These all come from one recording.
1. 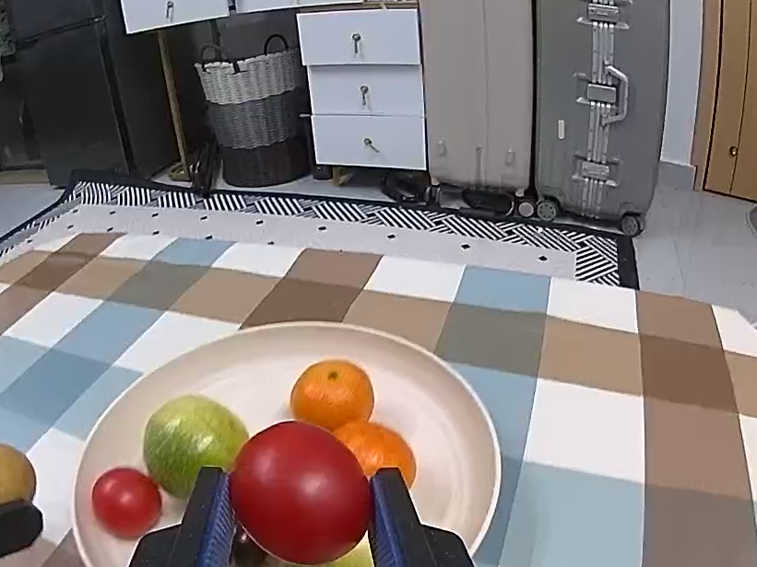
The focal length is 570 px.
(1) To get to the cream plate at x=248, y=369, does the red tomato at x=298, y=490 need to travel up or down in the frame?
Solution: Up
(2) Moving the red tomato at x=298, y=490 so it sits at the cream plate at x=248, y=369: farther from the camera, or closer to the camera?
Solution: Farther
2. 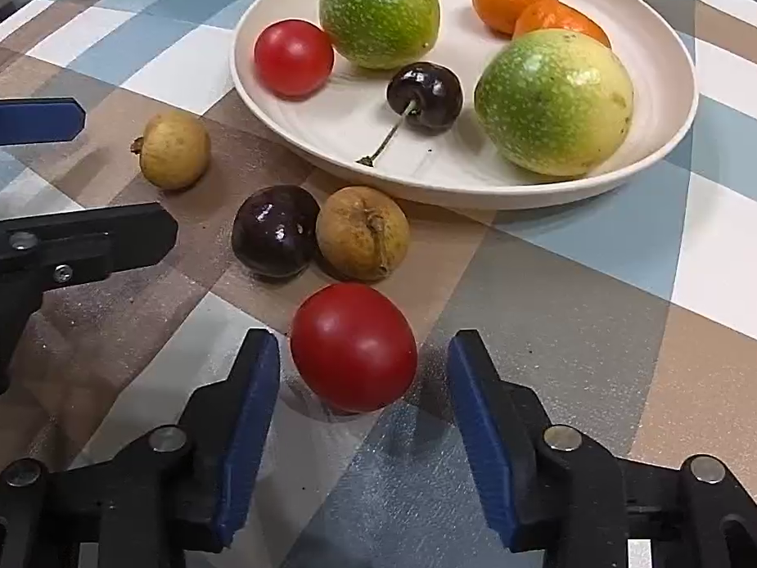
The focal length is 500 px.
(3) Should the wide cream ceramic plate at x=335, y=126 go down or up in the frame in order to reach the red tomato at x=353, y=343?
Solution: Down
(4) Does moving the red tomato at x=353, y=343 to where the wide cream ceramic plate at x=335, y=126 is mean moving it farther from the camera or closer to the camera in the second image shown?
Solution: Farther
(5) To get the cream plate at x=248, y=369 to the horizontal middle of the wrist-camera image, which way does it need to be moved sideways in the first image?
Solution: Right
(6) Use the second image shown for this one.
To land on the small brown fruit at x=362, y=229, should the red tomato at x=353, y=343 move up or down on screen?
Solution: Up
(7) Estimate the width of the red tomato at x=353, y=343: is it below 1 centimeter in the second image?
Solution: No
